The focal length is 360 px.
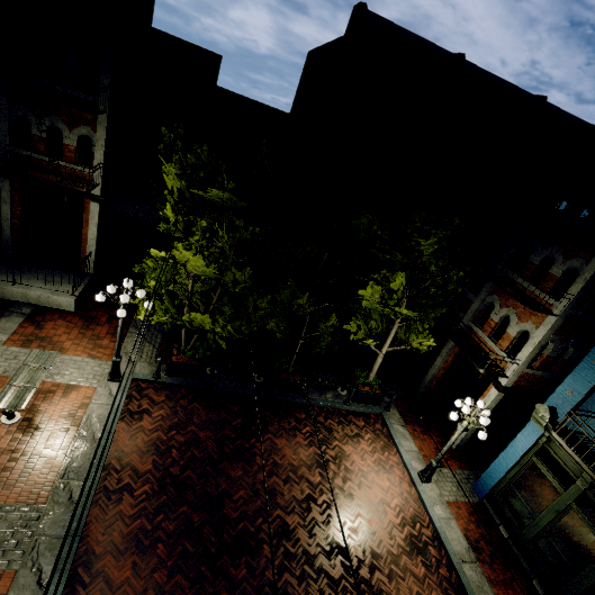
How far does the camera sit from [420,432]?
14.5 meters

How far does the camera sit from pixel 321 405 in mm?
14002

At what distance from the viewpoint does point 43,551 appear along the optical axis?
23.4 ft

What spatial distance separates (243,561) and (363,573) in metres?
3.16

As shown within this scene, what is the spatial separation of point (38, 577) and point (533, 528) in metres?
12.8

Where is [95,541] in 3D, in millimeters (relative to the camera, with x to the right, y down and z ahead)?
(-4430, 5340, 7701)

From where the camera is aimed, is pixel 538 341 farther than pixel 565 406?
Yes

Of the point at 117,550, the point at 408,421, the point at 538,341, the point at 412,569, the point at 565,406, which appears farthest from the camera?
the point at 408,421

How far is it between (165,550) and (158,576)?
51cm

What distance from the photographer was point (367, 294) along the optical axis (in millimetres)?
11938

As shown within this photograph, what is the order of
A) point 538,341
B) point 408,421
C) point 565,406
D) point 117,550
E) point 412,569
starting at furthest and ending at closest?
point 408,421 → point 538,341 → point 565,406 → point 412,569 → point 117,550

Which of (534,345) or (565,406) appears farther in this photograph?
(534,345)

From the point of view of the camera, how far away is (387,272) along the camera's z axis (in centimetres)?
1209

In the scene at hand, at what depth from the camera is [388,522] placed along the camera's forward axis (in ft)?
34.8

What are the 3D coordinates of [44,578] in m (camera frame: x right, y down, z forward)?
(-4.90, 5.44, 6.79)

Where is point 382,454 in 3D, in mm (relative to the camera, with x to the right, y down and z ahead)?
(3064, 5682, 12899)

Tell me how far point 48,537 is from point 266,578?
15.7ft

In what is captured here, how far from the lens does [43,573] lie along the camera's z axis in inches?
270

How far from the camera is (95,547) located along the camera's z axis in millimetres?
7610

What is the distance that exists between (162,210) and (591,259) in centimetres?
1303

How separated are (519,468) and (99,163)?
17.8m

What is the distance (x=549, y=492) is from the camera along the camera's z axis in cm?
1070

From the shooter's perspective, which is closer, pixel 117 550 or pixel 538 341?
pixel 117 550
